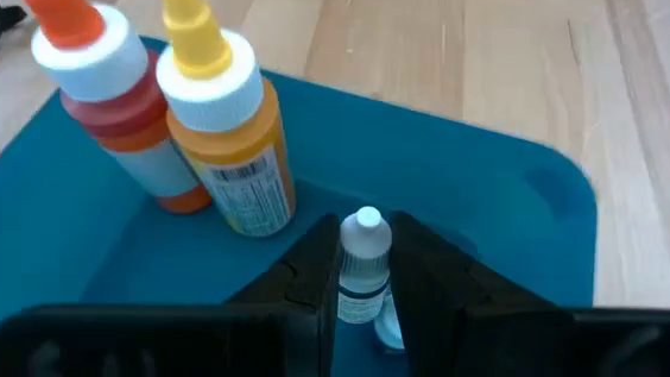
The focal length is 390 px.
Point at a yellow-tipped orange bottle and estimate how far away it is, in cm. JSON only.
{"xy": [223, 114], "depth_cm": 10.5}
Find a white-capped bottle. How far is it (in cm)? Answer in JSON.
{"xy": [366, 232], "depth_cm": 9.6}
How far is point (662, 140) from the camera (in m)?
0.206
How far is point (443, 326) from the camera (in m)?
0.069
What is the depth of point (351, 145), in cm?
19.5
